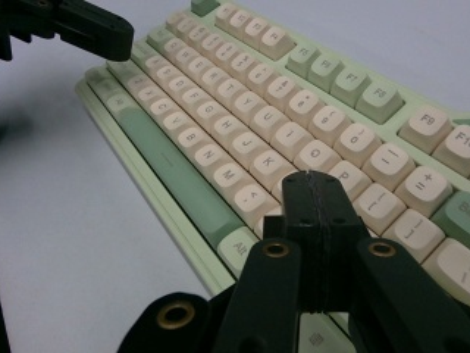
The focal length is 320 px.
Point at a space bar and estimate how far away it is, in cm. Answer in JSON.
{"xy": [216, 221], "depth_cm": 14.8}
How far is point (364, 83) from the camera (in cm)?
16.9
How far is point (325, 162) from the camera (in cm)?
15.2
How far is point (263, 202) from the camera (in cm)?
14.8
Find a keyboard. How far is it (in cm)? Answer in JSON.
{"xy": [234, 106], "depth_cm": 18.8}
